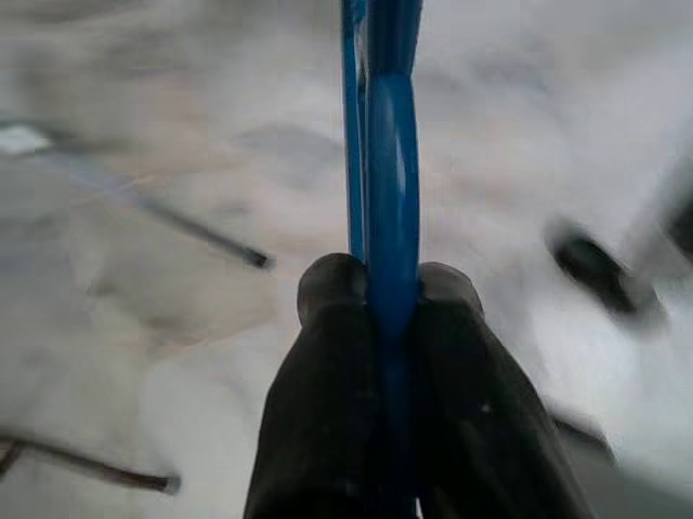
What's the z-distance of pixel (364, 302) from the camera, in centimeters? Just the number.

7.6

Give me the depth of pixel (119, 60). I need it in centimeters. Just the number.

85.9

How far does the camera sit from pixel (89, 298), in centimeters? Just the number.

81.5

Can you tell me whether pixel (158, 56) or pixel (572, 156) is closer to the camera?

pixel (572, 156)

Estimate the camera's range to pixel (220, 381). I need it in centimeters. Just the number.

77.2

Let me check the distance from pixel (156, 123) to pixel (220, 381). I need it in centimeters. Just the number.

49.8

